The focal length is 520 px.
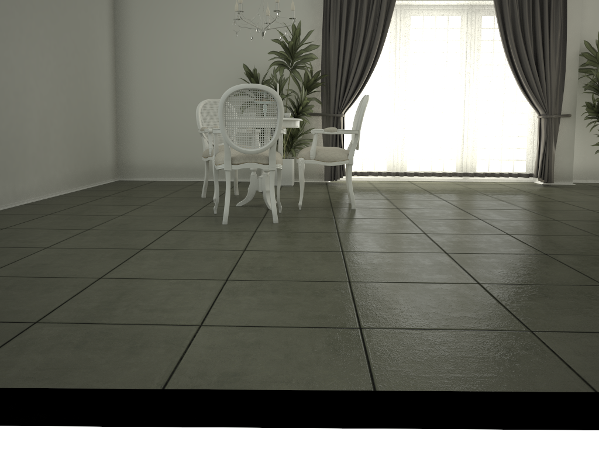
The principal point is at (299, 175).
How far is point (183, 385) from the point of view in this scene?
4.76 feet

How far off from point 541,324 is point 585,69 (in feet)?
20.9

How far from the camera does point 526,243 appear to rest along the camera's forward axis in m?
3.34

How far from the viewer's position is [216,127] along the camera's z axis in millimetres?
4059

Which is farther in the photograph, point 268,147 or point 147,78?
point 147,78

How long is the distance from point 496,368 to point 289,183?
17.1 ft

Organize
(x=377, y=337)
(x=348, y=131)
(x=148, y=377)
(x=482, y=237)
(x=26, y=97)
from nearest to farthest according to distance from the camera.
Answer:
(x=148, y=377) < (x=377, y=337) < (x=482, y=237) < (x=348, y=131) < (x=26, y=97)

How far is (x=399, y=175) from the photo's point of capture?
7199 millimetres

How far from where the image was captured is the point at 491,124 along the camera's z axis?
710cm

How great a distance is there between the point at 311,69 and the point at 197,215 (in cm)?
310

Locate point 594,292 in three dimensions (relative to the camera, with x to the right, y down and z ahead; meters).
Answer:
(1.33, 0.53, 2.33)

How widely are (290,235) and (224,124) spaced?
99 cm

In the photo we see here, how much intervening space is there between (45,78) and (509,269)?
4.83 metres

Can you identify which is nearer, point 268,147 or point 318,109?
point 268,147

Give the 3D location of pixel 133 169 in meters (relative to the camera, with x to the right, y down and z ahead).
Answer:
(-2.36, -0.09, 7.36)

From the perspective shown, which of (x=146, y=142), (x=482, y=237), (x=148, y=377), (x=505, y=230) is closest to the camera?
(x=148, y=377)

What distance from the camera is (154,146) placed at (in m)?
7.32

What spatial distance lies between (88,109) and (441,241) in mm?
4808

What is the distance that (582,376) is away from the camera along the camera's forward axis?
152 centimetres

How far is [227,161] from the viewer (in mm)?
3939

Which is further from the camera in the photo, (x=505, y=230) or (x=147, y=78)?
(x=147, y=78)

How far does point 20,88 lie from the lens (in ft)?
16.1

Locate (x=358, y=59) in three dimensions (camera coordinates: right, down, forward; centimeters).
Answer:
(80, -156, 697)
